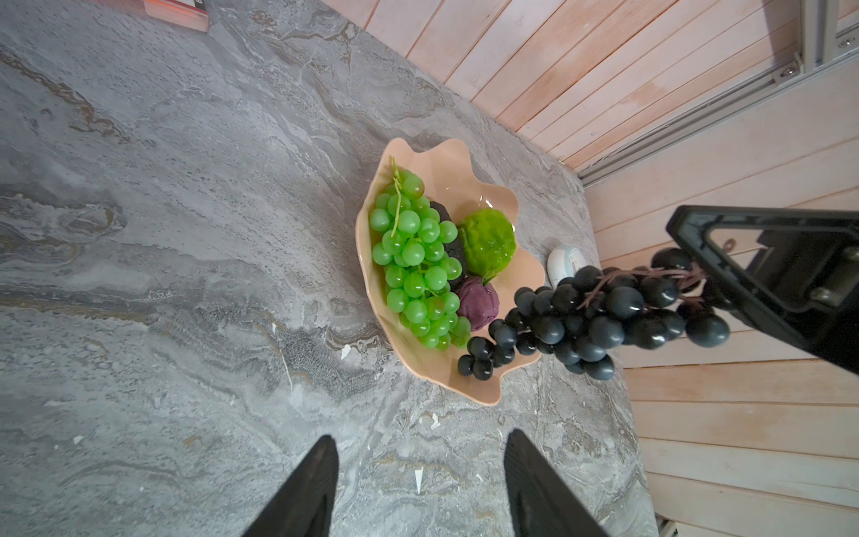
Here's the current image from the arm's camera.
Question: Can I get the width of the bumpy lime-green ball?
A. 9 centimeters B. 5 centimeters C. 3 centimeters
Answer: B

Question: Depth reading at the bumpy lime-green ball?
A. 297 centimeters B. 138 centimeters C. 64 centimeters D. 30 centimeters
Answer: D

